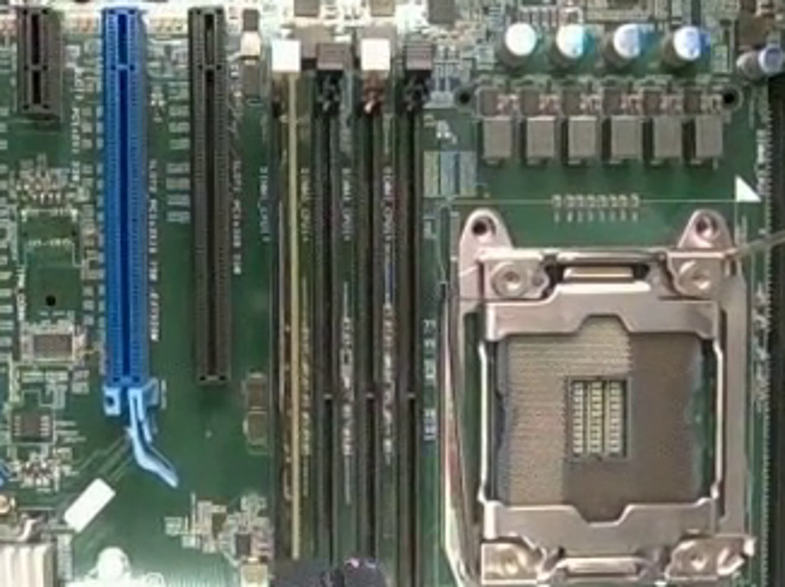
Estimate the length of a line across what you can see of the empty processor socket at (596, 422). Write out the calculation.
True size ≈ 8.3 cm
Edges: (593, 249), (599, 585)
Apparent size = √((599 - 593)² + (585 - 249)²) = 336 px
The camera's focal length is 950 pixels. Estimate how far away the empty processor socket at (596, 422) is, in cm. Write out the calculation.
Depth = focal length × true size / apparent size = 950 × 8.3 / 336 = 23.5 cm
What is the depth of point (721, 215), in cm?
23.7
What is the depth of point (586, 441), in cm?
23.5
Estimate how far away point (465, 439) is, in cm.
23.5
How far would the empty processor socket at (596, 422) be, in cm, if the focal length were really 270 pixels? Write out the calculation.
Depth = focal length × true size / apparent size = 270 × 8.3 / 336 = 6.7 cm
